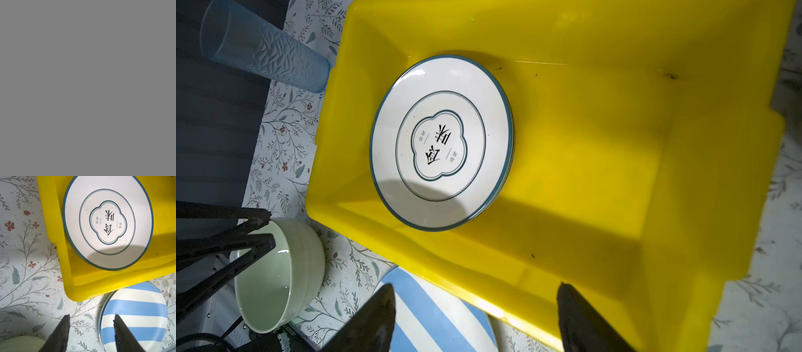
Starting from the current fingertip position, how should the arm move in the gripper frame to reach the white emblem plate at 107,221?
Answer: 4.0cm to the right, 6.8cm up and 17.4cm forward
Where's the blue-white striped plate at 135,313 relative to the claw, left or right?
Answer: right
What forward advance puts the fingertips level with the blue-white striped plate at 135,313?
Answer: approximately 11.9cm
